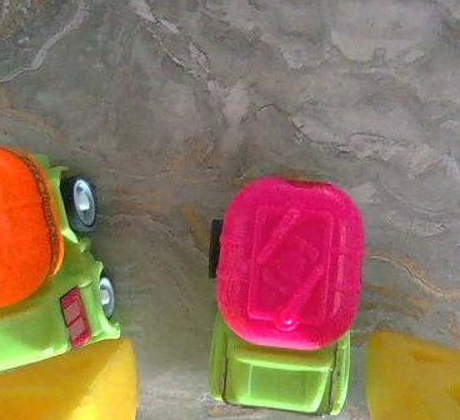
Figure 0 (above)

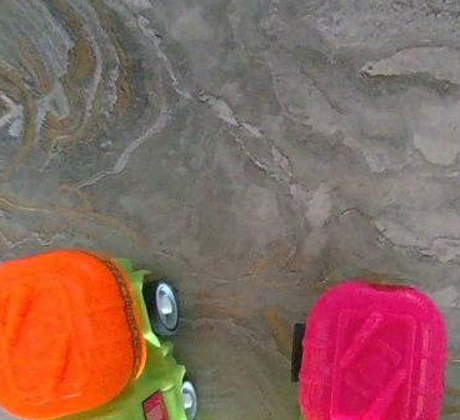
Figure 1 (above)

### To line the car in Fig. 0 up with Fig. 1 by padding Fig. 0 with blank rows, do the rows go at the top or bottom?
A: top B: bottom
A

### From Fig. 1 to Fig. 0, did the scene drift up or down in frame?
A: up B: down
A

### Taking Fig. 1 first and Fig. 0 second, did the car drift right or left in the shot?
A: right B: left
B

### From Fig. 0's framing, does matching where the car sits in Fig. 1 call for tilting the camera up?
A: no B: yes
B

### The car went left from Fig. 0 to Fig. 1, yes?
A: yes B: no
B

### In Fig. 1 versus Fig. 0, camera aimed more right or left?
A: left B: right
A

